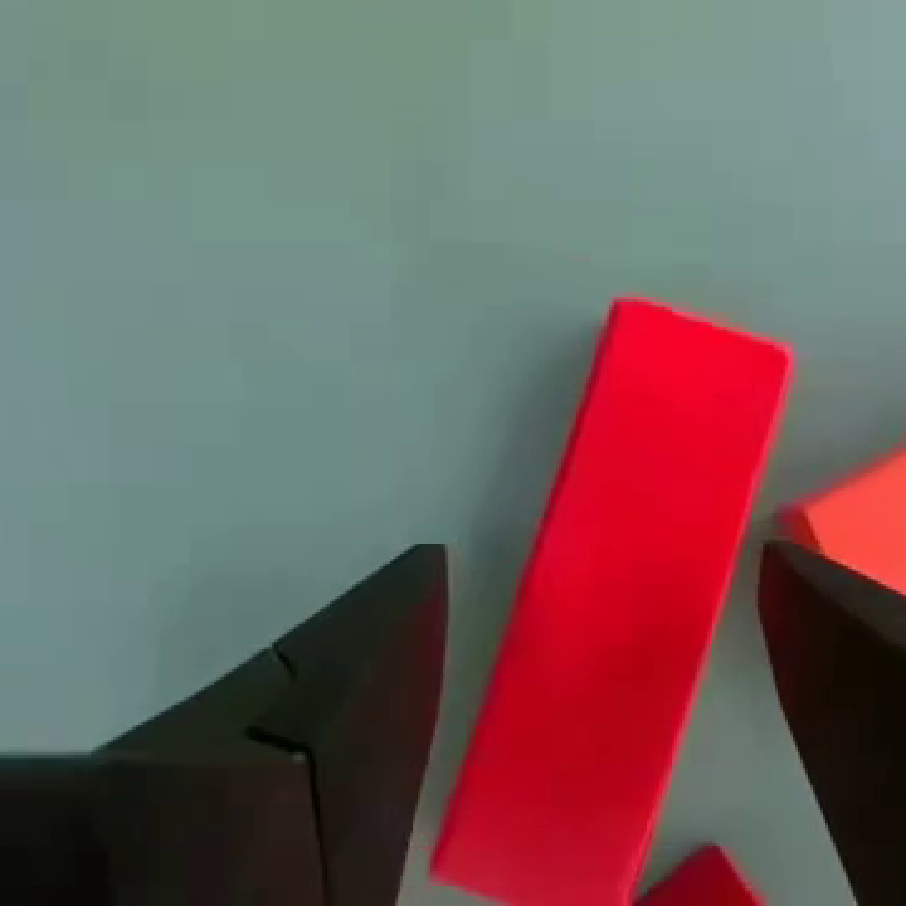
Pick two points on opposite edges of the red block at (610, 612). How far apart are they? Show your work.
Physical span ≈ 2.7 cm
Edge pixels: (521, 584), (708, 644)
Apparent span = √((708 - 521)² + (644 - 584)²) = 196 px
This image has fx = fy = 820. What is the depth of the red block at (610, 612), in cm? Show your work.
Depth = focal length · physical span / apparent span = 820 · 2.7 / 196 = 11.3 cm
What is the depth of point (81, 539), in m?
0.14
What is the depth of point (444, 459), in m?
0.14
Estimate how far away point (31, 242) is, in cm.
14.2
